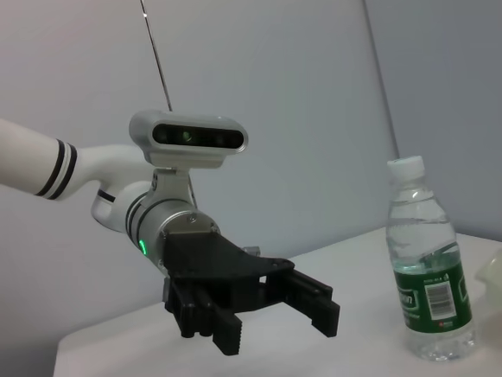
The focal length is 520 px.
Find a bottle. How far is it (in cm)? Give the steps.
Position in the image: (425, 256)
Opposite edges: (405, 159), (446, 360)
Size in the image = √((446 - 405)² + (360 - 159)²) = 205 px
Real size ≈ 17.8 cm
Distance = focal length × real size / size in the image = 520 × 17.8 / 205 = 45.2 cm
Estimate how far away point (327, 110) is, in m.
0.929
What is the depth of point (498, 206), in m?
0.751
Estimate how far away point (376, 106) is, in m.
0.961
